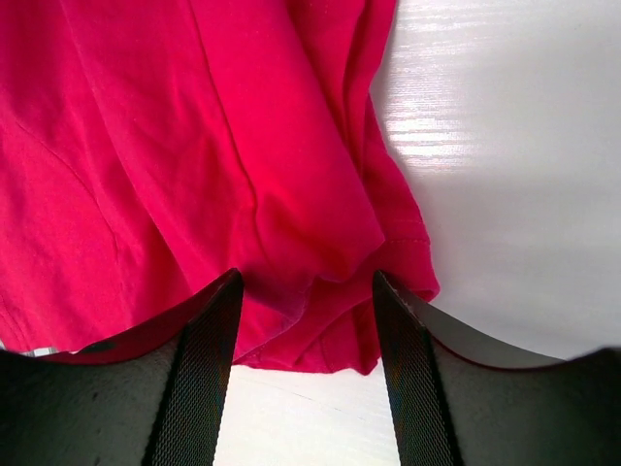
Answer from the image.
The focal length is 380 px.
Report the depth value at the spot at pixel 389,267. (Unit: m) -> ~0.153m
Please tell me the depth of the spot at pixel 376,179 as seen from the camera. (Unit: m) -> ~0.151m
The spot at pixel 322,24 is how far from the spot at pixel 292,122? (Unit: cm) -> ~3.9cm
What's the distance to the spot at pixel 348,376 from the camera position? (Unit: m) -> ~0.194m
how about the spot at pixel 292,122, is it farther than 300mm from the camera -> no
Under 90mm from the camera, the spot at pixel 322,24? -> no
